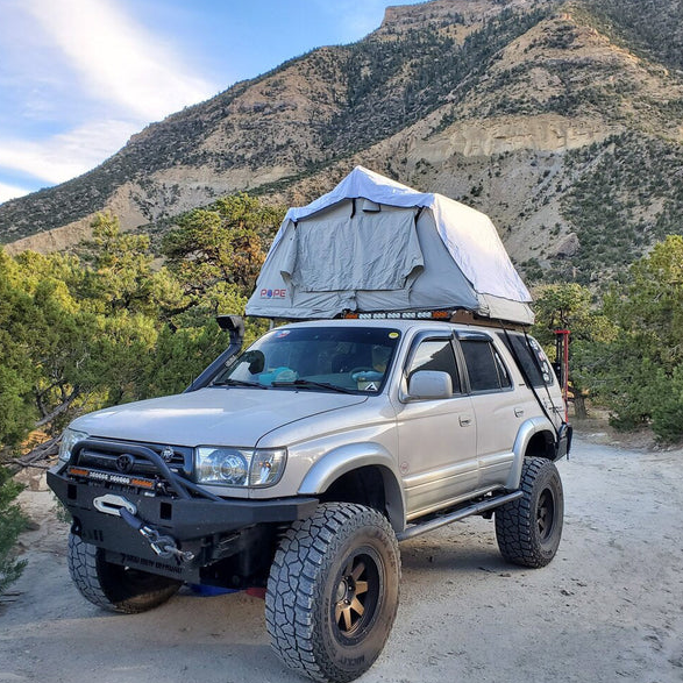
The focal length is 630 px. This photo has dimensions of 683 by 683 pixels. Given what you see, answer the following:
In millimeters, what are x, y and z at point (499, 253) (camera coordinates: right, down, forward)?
(1764, -986, 6977)

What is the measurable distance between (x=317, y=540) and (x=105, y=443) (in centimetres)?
124

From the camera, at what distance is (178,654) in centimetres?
358

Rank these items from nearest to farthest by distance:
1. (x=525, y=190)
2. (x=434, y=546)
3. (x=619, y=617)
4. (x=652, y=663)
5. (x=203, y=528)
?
(x=203, y=528)
(x=652, y=663)
(x=619, y=617)
(x=434, y=546)
(x=525, y=190)

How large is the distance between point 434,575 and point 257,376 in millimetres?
2226

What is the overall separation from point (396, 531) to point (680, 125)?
55895 millimetres

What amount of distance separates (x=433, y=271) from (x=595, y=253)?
4146 centimetres

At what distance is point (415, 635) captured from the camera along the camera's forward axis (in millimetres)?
3933

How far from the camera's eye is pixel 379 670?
11.4 feet

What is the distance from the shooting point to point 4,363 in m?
6.17

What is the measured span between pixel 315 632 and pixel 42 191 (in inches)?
3145

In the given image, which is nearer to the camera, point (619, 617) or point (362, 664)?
point (362, 664)

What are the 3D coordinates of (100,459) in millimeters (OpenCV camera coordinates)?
(-1293, 631, 3365)

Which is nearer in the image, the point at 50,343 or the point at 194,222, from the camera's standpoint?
the point at 50,343

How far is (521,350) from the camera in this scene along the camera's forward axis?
5912mm

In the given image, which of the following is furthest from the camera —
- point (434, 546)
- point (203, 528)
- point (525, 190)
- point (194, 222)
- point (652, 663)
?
point (525, 190)

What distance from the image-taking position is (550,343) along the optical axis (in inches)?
805

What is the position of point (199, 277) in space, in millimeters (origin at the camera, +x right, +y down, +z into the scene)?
(-5731, -2587, 25280)

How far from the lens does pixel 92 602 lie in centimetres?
404

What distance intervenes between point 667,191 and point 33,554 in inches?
1926

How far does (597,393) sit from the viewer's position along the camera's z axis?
1566 cm

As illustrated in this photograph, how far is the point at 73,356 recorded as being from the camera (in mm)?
7197

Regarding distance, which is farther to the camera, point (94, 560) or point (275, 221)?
point (275, 221)
